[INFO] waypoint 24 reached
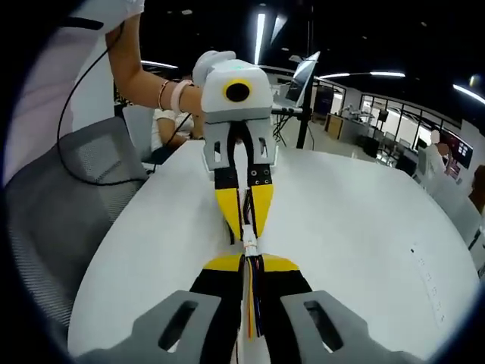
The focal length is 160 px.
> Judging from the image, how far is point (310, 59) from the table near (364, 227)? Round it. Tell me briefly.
Straight line: 63 centimeters.
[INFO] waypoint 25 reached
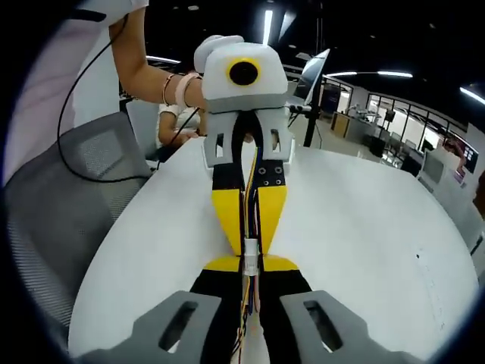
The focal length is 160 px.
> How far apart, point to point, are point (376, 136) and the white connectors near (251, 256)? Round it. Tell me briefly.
Around 586 centimeters.
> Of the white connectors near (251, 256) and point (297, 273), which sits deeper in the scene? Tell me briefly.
The white connectors near (251, 256), by depth.
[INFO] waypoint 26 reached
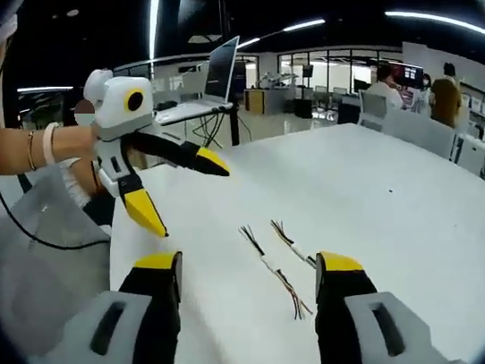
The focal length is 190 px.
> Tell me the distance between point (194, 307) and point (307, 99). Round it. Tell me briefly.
About 522 centimeters.
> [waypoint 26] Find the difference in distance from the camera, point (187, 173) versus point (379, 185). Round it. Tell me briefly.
It's 12 centimeters deeper.
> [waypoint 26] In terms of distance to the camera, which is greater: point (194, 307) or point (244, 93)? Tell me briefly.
That's point (244, 93).
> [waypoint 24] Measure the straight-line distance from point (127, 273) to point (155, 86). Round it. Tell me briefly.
About 33 centimeters apart.
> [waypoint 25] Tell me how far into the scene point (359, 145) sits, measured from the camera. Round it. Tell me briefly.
I'd say 393 centimeters.
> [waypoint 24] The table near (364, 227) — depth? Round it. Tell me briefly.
Its depth is about 25 centimeters.
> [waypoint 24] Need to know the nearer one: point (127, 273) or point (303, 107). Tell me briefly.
Point (127, 273) is nearer.
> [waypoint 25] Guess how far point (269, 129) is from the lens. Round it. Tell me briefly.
Roughly 14 centimeters.
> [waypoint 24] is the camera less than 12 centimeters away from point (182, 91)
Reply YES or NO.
NO.
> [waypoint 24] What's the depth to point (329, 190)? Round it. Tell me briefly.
Looks like 35 centimeters.
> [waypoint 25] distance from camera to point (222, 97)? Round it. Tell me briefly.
The depth is 13 centimeters.
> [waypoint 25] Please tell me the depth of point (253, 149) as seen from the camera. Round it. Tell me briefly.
49 centimeters, roughly.
